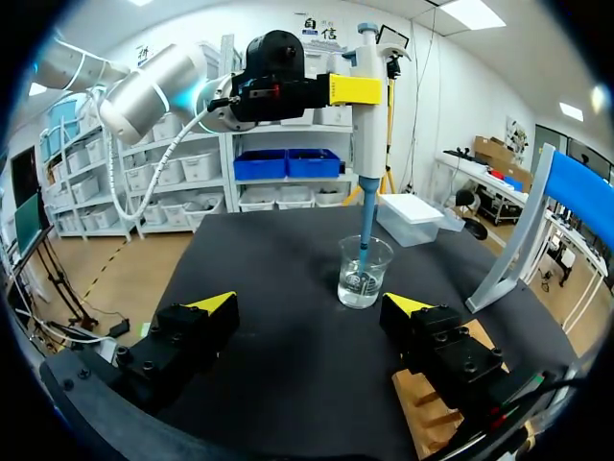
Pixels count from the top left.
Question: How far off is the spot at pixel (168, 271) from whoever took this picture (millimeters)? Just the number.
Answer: 1302

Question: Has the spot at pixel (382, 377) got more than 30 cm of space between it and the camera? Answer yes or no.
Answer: no

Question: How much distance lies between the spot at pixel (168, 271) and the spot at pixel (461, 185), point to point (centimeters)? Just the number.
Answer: 375.7

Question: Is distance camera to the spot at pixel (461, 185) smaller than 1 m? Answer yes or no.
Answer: no

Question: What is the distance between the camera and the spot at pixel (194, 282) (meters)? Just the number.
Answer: 0.278

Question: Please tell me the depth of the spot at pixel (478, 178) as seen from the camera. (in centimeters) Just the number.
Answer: 139.7

